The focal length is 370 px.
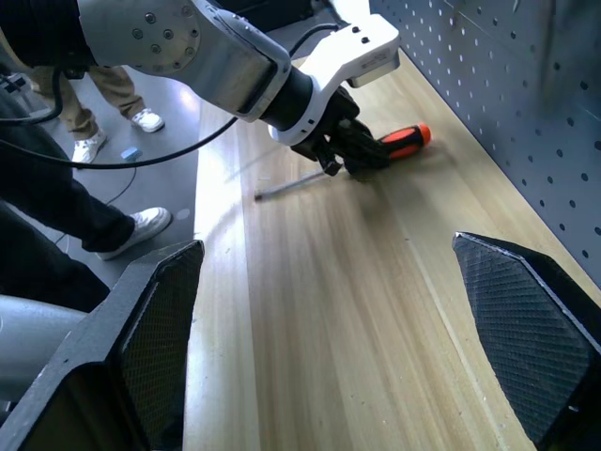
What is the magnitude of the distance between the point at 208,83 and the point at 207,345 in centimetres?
19.5

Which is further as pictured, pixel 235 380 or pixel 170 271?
pixel 235 380

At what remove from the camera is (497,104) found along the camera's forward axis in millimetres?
301

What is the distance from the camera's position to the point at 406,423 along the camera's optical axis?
0.217 metres

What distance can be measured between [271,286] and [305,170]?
139 millimetres

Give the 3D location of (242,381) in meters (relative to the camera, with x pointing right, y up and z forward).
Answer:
(-0.036, -0.110, 0.259)

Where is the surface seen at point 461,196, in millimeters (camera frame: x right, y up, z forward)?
(142, 24, 313)

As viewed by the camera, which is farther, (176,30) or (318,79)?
(318,79)

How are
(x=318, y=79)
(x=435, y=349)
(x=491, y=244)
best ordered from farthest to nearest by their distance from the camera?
(x=318, y=79), (x=435, y=349), (x=491, y=244)

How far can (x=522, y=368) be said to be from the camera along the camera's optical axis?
7.4cm

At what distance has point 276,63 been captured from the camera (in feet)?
0.875

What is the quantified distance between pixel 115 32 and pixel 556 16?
254 mm

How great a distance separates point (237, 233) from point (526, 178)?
0.819ft

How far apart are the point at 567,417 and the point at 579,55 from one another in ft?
0.695

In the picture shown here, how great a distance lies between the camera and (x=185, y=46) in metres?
0.237

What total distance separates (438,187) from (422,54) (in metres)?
0.201

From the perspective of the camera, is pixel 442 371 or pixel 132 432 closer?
pixel 132 432

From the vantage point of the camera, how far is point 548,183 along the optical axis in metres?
0.260

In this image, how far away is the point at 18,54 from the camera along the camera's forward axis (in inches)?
8.34

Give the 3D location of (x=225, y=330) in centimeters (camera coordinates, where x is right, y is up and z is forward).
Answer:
(-5.4, -8.3, 29.0)

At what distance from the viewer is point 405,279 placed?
0.911ft

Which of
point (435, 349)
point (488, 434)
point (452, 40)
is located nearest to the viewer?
point (488, 434)

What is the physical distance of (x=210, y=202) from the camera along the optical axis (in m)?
0.395
